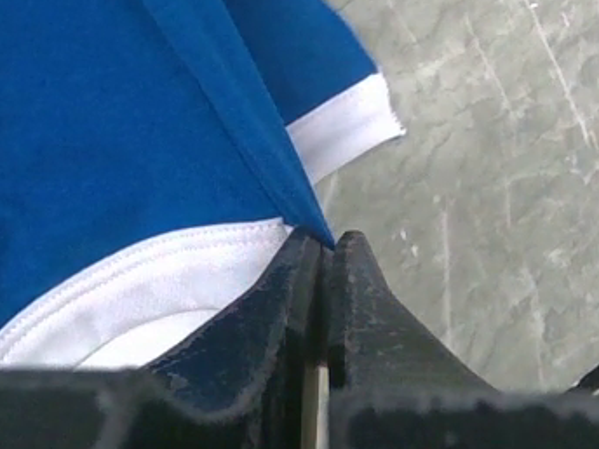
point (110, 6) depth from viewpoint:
18.5 centimeters
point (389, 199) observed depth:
23.2 centimeters
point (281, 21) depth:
20.0 centimeters
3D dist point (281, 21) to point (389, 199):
6.5 centimeters
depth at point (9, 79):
18.5 centimeters
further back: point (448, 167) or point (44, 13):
point (448, 167)
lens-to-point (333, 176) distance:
22.4 centimeters
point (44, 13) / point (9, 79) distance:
1.8 centimeters
